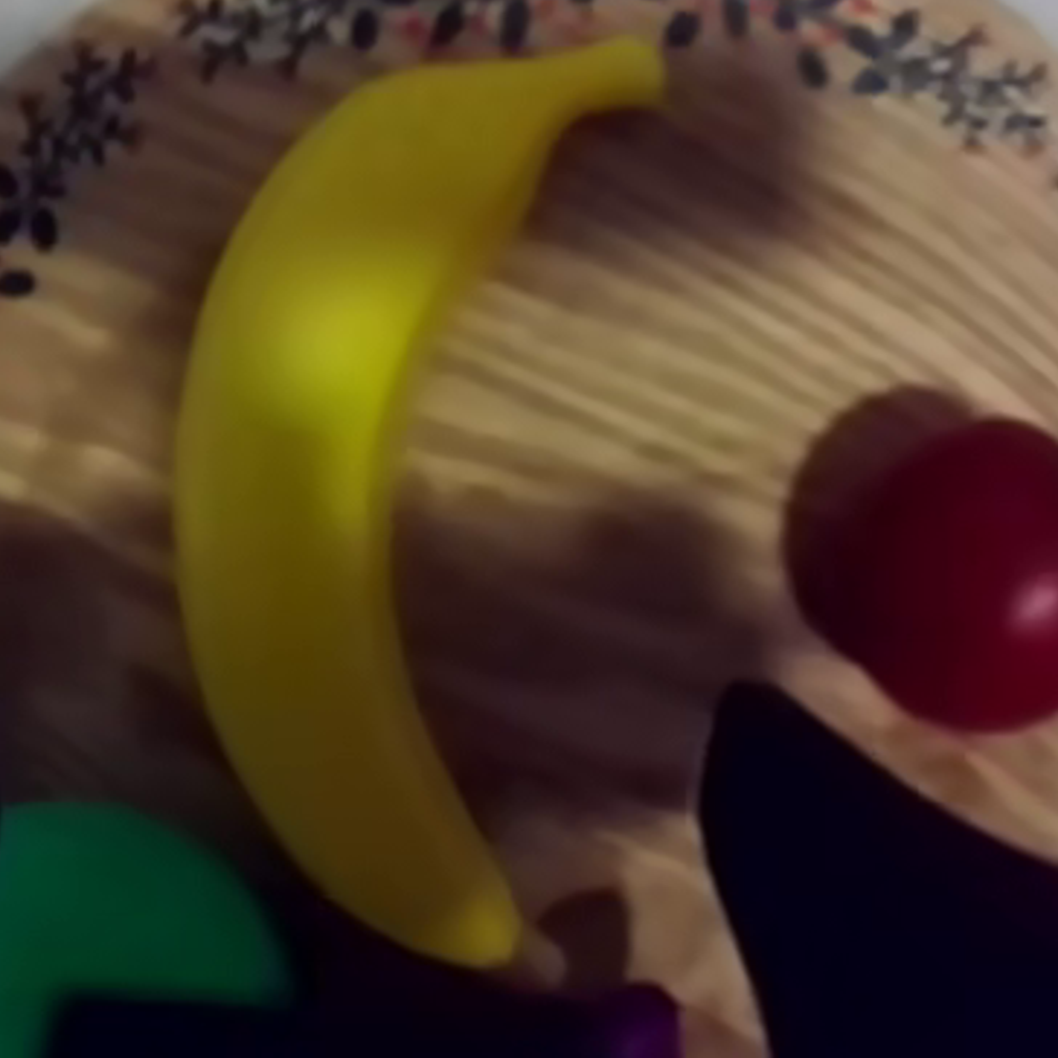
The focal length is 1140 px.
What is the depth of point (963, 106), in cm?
16.4
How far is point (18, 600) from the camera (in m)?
0.19
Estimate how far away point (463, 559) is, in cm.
18.5
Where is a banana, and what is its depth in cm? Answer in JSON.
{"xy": [390, 204], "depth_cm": 14.9}
